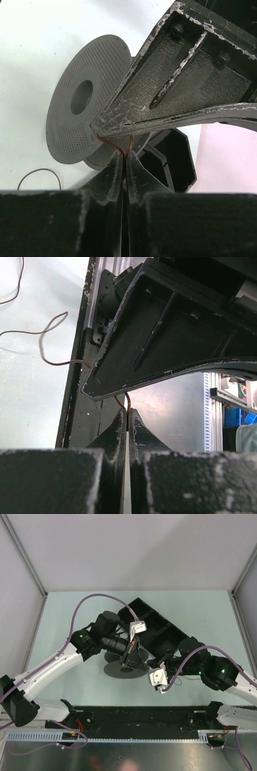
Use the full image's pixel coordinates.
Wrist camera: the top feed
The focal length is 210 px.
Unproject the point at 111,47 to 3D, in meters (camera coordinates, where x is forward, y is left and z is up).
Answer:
(0.290, 0.023, 0.112)

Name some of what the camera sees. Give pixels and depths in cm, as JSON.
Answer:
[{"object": "spool", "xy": [108, 69], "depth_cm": 28.1}]

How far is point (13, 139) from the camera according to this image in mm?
337

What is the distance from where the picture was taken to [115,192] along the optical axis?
75mm

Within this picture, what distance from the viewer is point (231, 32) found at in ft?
0.352

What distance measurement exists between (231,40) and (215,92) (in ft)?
0.089

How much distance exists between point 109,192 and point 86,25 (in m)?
0.440

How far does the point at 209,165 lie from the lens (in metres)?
0.741

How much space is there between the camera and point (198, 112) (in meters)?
0.114

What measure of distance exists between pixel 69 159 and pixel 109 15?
0.364 m

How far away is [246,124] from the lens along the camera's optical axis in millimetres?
135

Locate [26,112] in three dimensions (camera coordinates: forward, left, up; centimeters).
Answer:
(35.1, 17.3, 2.8)

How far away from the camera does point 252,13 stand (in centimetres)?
11.1

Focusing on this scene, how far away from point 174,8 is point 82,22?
1.222 feet

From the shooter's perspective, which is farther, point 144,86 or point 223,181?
point 223,181

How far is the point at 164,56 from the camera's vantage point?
123 mm

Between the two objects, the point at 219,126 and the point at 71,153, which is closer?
the point at 71,153

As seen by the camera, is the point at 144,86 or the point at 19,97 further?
the point at 19,97
